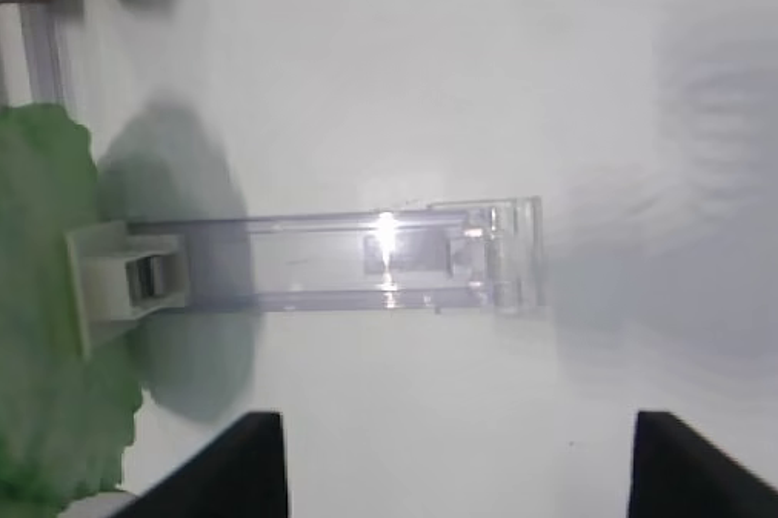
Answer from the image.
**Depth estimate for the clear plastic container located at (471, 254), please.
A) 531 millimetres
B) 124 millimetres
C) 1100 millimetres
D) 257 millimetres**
D

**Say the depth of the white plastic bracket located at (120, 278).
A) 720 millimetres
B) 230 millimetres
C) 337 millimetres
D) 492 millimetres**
B

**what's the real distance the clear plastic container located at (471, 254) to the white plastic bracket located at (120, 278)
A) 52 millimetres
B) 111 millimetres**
B

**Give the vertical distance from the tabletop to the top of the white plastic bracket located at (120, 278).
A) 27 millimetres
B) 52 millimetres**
B

